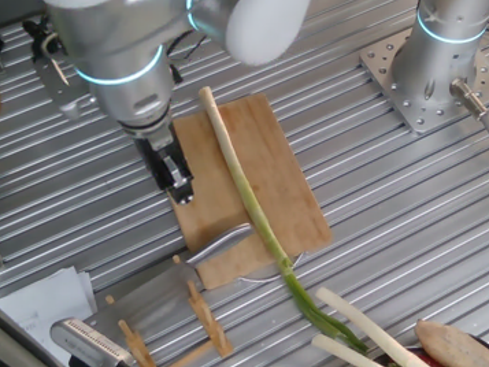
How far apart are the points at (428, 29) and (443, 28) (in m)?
0.034
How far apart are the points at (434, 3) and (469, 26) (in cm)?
7.1
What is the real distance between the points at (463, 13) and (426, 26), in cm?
8.1
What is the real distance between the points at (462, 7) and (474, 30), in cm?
6.9
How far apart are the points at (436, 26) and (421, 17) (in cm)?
4.0
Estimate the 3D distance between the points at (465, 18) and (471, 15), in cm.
1.1
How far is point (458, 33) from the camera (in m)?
1.070
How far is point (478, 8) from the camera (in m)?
1.023
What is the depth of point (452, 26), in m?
1.058
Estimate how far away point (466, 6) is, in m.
1.014
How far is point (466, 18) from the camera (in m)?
1.038
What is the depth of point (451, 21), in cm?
104.9
